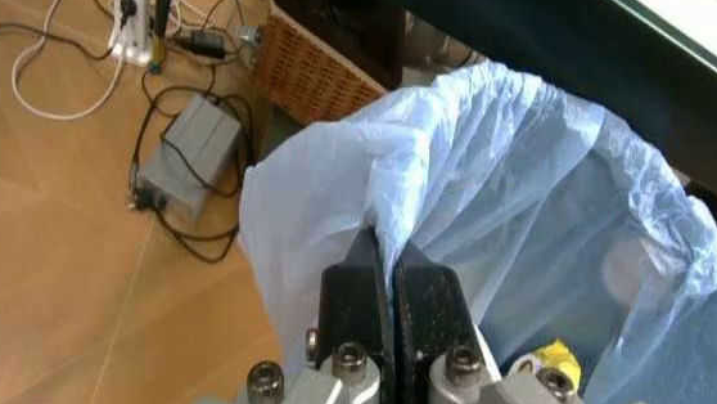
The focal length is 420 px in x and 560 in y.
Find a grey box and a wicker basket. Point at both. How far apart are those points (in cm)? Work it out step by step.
Grey box: pixel (203, 133), depth: about 98.5 cm
Wicker basket: pixel (303, 75), depth: about 93.6 cm
Gap across the image: about 25.8 cm
Depth gap = 98.5 - 93.6 = 4.9 cm
Straight-line distance = sqrt(gap across the image^2 + depth gap^2) = sqrt(25.8^2 + 4.9^2) = 26.3 cm
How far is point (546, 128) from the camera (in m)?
0.187
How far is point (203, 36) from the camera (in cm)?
116.0
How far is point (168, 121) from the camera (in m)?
1.017
